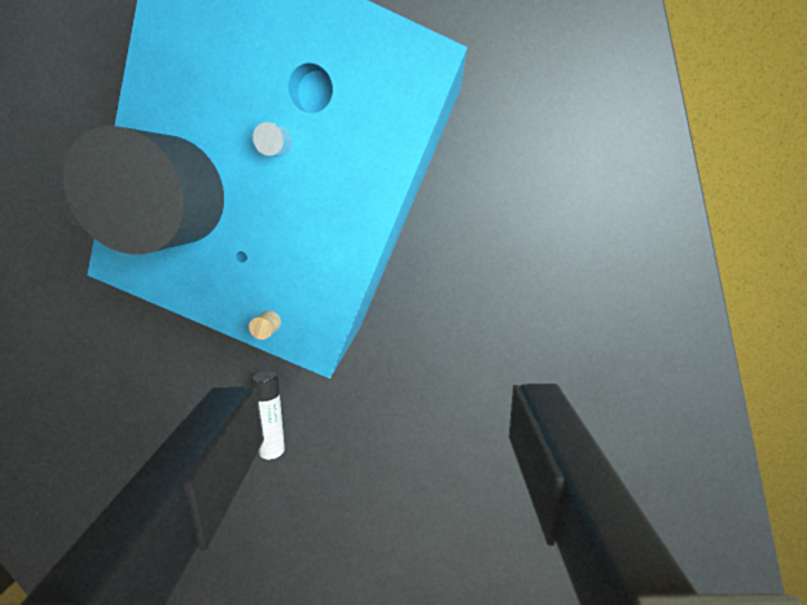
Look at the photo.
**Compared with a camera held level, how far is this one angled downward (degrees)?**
72 deg

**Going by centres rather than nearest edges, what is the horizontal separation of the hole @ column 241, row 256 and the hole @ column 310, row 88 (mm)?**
84 mm

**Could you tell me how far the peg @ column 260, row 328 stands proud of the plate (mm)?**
11 mm

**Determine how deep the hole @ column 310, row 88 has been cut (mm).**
12 mm

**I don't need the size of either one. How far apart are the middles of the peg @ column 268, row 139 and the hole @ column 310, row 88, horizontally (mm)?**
27 mm

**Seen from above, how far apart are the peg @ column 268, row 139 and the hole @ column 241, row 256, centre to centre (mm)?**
58 mm

